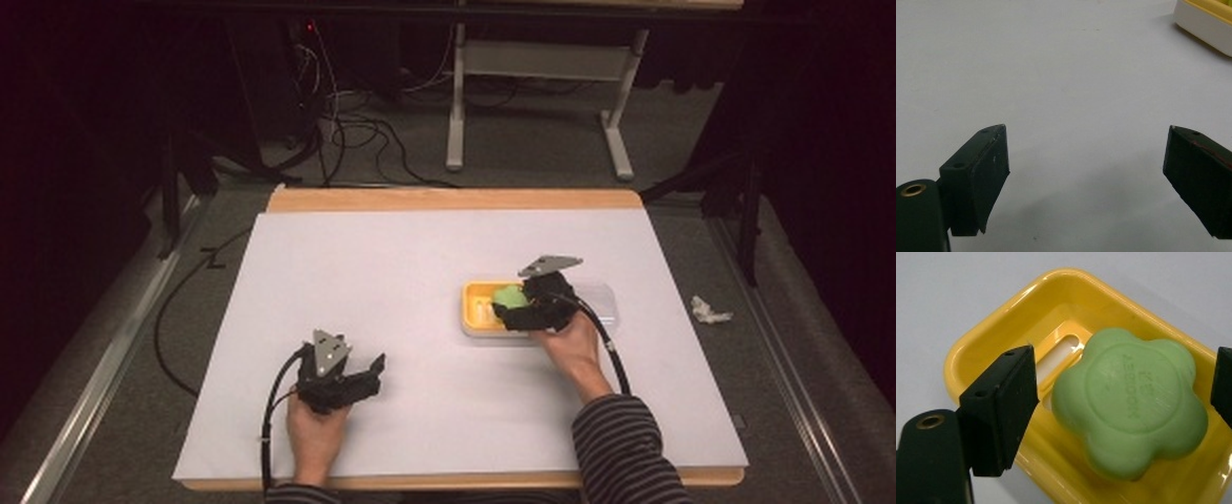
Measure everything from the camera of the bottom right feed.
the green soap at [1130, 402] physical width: 0.06 m
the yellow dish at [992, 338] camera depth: 0.14 m
